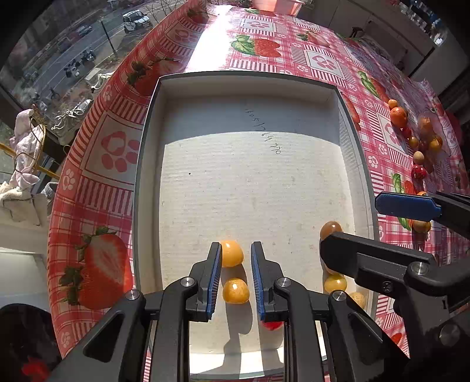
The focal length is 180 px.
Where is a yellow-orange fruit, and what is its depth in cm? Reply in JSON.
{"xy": [231, 253], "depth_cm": 13.1}
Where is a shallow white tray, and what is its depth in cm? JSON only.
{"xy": [252, 94], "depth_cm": 18.4}
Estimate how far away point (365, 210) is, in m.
0.146
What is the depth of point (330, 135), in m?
0.184
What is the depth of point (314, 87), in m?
0.171
